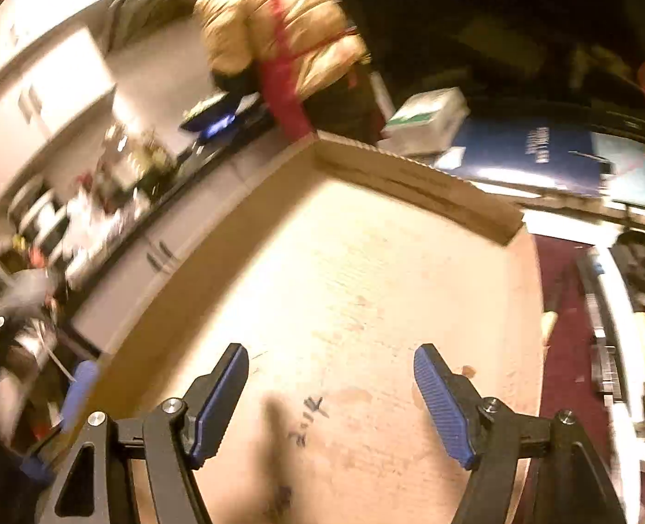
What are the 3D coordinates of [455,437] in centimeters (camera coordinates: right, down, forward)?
(3.8, 5.1, 6.5)

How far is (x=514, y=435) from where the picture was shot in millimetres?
53

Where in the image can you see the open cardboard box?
[355, 285]

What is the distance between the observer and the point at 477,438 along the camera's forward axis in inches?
2.25

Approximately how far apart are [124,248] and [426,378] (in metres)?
0.90

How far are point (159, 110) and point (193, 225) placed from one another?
2.220ft

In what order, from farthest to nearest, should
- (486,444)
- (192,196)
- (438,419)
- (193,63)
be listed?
(193,63)
(192,196)
(438,419)
(486,444)

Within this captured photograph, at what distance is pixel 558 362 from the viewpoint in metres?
0.12

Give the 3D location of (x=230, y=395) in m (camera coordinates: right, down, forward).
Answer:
(-0.033, 0.047, 0.089)

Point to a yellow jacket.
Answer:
(307, 26)

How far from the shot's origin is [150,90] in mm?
966

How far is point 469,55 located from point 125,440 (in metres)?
0.47

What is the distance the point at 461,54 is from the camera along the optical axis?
0.28 metres

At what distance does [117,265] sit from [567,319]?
965mm

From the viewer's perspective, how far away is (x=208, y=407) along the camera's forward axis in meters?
0.07

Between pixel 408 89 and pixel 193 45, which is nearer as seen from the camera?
pixel 408 89

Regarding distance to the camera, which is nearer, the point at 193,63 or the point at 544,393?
the point at 544,393

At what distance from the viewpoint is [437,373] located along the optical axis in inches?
3.42

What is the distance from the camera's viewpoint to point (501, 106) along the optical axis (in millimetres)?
293
